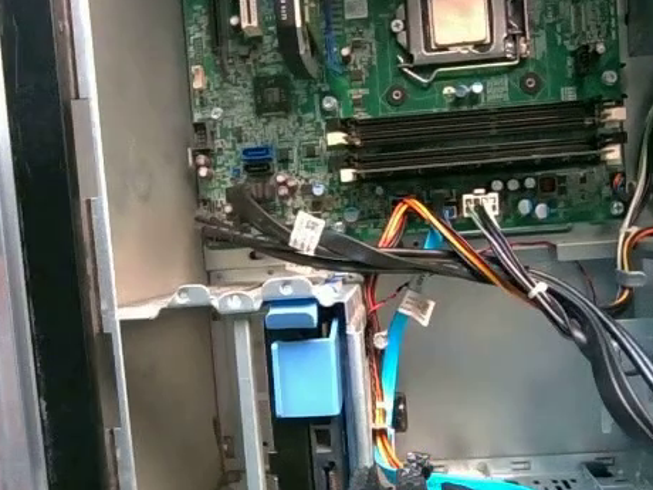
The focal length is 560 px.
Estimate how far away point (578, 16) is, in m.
0.311
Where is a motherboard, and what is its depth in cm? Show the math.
Pixel: (376, 64)
Endpoints: (189, 81), (621, 81)
Size in pixels = 621 - 189 = 432 px
Physical size: about 24.4 cm
Distance from the camera = focal length * physical size / size in pixels = 560 * 24.4 / 432 = 31.6 cm
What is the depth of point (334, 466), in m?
0.199
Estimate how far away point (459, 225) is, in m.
0.318
